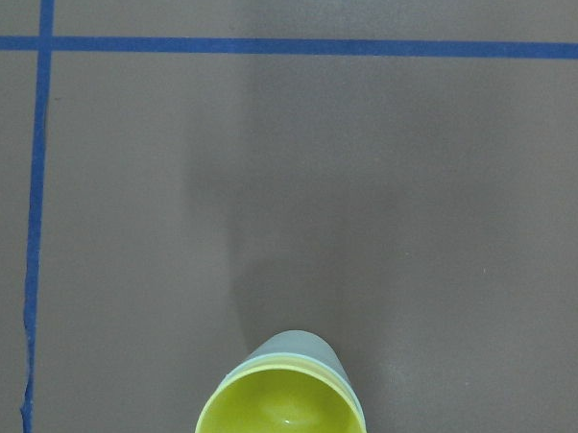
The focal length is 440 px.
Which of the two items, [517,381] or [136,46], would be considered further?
[136,46]

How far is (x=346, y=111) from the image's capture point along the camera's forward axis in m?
0.295

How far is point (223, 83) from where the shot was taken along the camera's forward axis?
11.90 inches

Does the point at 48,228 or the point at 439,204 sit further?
the point at 48,228

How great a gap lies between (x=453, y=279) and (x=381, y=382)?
3.26 inches

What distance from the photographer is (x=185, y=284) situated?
0.994 ft

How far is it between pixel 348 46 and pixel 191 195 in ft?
0.476

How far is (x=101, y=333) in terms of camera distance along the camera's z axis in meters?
0.308

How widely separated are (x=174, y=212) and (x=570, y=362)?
27.8 cm

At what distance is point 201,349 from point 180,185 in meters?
0.113

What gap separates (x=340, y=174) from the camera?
295 mm

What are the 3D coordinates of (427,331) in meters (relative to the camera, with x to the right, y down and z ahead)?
(0.091, 0.076, 0.290)

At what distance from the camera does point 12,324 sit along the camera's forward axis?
1.026ft

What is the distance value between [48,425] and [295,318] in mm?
191

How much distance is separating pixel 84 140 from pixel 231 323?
0.535 ft

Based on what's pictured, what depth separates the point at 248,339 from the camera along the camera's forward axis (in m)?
0.299

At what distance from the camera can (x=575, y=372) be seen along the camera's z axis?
28.3cm

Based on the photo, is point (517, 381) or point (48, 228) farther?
point (48, 228)

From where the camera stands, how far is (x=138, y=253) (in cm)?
30.6

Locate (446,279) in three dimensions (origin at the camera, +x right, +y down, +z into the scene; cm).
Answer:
(10.3, 4.1, 28.9)

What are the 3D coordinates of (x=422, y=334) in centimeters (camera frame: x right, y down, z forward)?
(8.8, 7.8, 29.0)
